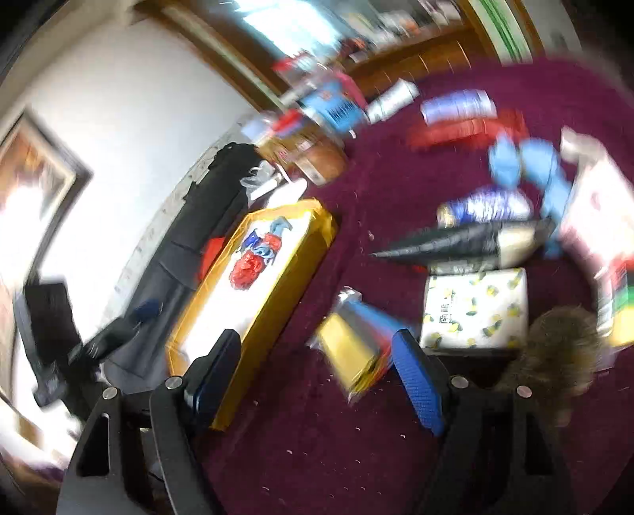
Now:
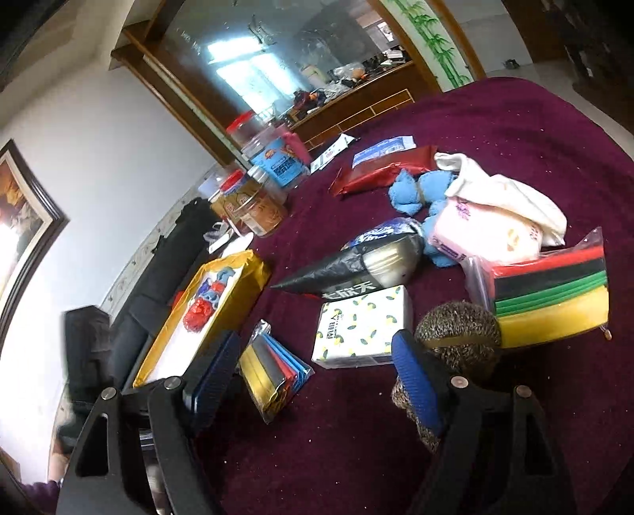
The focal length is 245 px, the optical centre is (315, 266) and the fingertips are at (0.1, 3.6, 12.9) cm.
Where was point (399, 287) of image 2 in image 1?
[520, 270]
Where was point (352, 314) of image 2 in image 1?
[470, 297]
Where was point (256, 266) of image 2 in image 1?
[323, 220]
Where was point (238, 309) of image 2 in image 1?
[303, 269]
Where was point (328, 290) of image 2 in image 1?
[441, 265]
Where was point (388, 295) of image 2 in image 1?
[510, 279]
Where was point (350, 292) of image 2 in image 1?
[467, 269]
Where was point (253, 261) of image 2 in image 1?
[321, 214]
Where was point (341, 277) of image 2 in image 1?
[467, 254]
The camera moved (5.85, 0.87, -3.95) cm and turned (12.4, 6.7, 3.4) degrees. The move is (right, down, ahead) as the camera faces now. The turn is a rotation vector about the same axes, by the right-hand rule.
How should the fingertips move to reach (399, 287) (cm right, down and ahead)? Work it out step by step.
In image 1: (520, 270)
Lens distortion: too large to triangulate
Depth by eye: about 16.6 cm
Right of the camera: about 5.9 cm
Down from the camera: about 1.4 cm
Offset = (right, down, depth) - fingertips = (5.9, 1.4, 16.6) - (0.1, 3.6, 12.9) = (5.8, -2.2, 3.7) cm
If I closed now, would that point be between the fingertips? no
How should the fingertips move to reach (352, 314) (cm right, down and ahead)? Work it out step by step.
In image 1: (470, 297)
Lens distortion: too large to triangulate
Depth by eye: about 17.8 cm
Right of the camera = (x - centre x) * depth / focal length = (352 - 315) * 17.8 / 245 = 2.7 cm
Down from the camera = (y - centre y) * depth / focal length = (314 - 266) * 17.8 / 245 = 3.5 cm
Offset = (right, down, depth) - fingertips = (2.7, 3.5, 17.8) - (0.1, 3.6, 12.9) = (2.6, -0.1, 4.9) cm
If I closed now, would that point be between the fingertips? no
